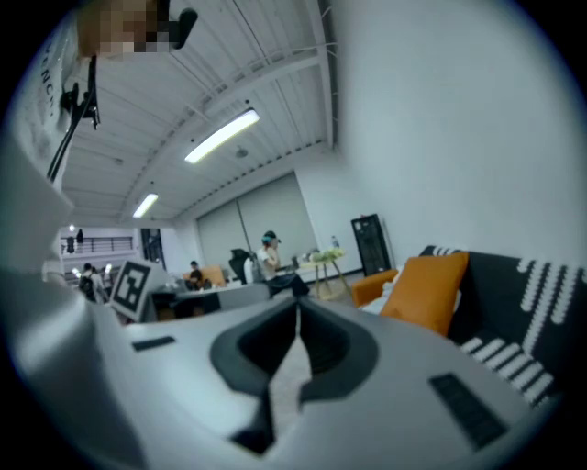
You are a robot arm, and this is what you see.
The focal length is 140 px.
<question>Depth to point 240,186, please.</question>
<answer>about 3.279 m</answer>
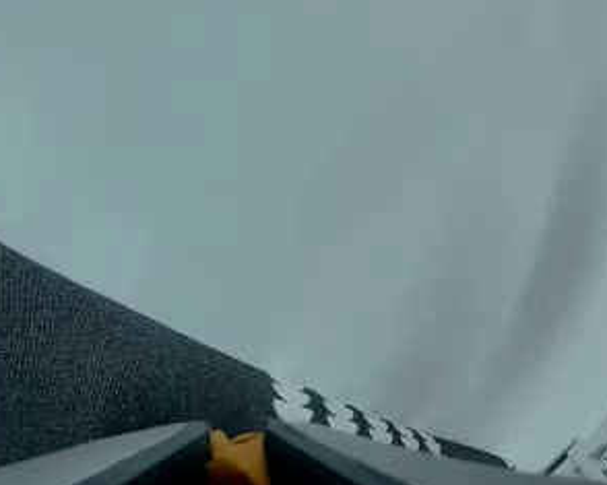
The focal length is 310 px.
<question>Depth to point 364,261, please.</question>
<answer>about 0.293 m</answer>
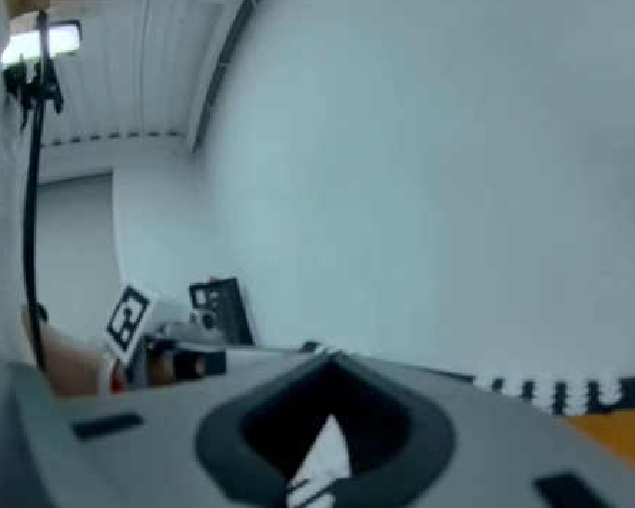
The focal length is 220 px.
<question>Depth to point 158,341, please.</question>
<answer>about 0.149 m</answer>
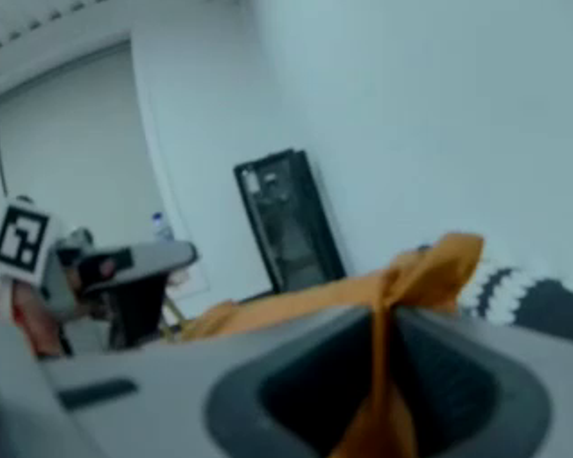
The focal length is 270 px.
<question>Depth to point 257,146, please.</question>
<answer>about 2.222 m</answer>
